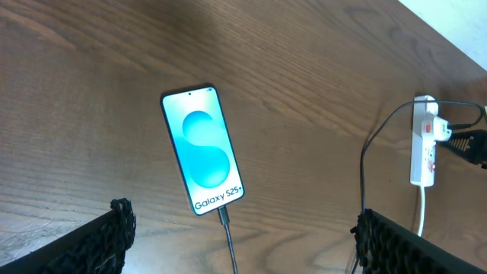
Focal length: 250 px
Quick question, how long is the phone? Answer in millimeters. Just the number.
160

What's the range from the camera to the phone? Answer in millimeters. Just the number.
311

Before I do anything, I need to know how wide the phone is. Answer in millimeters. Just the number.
73

